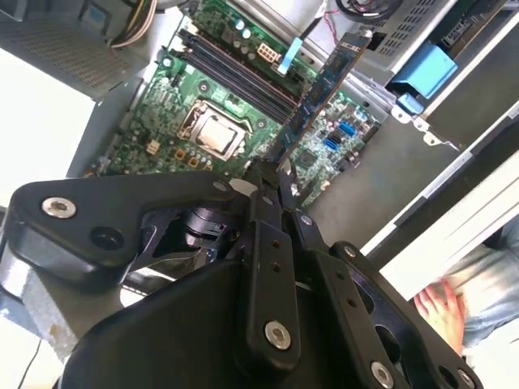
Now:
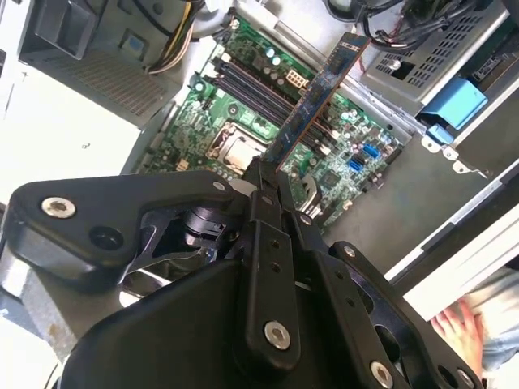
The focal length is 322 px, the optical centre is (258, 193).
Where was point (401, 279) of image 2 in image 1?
[375, 255]
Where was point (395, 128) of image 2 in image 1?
[371, 105]
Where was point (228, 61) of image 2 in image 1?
[195, 33]
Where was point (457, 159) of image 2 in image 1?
[428, 130]
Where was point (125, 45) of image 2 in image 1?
[85, 17]
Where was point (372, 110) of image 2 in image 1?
[348, 87]
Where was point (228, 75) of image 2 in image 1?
[197, 50]
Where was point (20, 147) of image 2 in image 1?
out of view
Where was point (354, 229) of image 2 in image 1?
[332, 210]
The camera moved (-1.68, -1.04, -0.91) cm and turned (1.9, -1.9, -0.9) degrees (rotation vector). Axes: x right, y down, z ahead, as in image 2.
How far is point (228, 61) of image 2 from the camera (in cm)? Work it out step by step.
Same point in image 1: (195, 33)
Lens distortion: small
Corrected for the turn = (195, 33) rotated by (-1.9, 1.9, 0.9) degrees = (209, 46)
Disparity in x = 209 - 228 = -19 px
Pixels from centre = 209 - 258 = -49 px
Depth = (focal length * move right - pixels from centre * move ahead) / disparity = (322 * (-1.68) - (-49) * (-0.91)) / (-19) = (-540.96 - 44.59) / (-19) = -585.55 / (-19) = 30.8 cm
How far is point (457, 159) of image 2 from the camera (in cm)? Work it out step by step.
Same point in image 1: (428, 130)
Lens distortion: small
Corrected for the turn = (428, 130) rotated by (-1.9, 1.9, 0.9) degrees = (442, 143)
Disparity in y = 143 - 159 = -16 px
Pixels from centre = 143 - 193 = -50 px
Depth = (focal length * move down - pixels from centre * move ahead) / disparity = (322 * (-1.04) - (-50) * (-0.91)) / (-16) = (-334.88 - 45.5) / (-16) = -380.38 / (-16) = 23.8 cm
